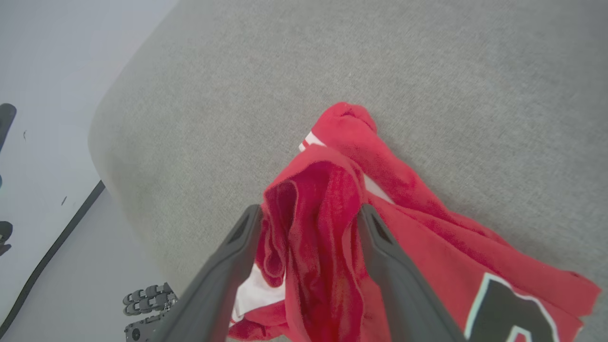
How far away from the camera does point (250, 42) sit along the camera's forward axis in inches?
11.69

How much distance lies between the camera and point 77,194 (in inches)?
35.29

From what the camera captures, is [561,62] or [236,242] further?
[561,62]

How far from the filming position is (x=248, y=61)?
0.935 ft

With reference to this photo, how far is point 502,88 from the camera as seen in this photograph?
0.185 m

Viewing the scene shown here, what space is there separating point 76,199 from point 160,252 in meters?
0.994

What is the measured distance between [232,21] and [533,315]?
1.352 feet

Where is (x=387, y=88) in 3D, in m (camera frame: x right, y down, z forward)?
(0.077, -0.077, 0.213)

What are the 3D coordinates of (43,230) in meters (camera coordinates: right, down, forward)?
(-1.040, 0.231, 0.893)

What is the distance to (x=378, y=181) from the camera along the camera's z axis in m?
0.145

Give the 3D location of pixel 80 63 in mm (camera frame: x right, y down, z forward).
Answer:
(-626, -308, 633)

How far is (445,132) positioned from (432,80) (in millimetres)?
52

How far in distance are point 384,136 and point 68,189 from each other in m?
1.176

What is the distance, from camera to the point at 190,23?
372 millimetres

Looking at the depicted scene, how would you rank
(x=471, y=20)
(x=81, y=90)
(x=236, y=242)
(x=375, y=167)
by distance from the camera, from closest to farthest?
(x=236, y=242)
(x=375, y=167)
(x=471, y=20)
(x=81, y=90)

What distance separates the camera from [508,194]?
0.522 ft

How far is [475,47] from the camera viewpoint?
0.205 meters

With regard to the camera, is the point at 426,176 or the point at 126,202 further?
the point at 126,202

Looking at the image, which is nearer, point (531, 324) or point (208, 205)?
point (531, 324)

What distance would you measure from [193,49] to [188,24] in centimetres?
7.4

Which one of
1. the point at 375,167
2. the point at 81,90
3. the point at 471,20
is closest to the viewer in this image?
the point at 375,167

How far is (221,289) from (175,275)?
22.1 centimetres

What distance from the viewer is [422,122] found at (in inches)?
7.60
